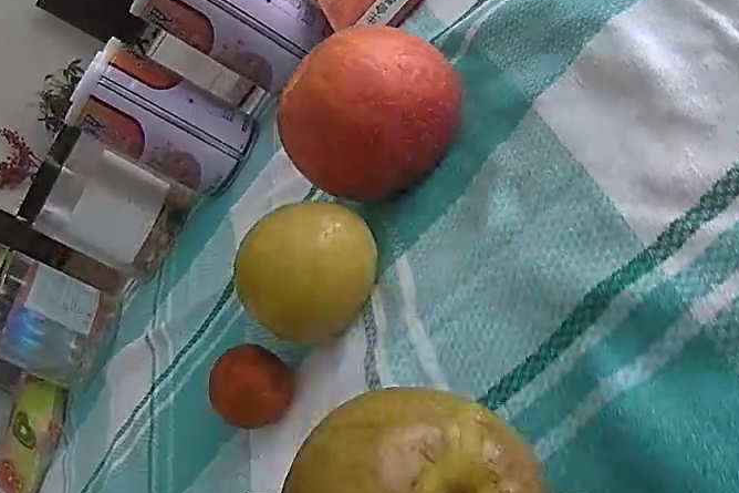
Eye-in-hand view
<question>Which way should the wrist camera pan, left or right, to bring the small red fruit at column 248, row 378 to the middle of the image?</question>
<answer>left</answer>
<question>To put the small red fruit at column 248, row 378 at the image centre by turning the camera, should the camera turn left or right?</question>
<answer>left</answer>
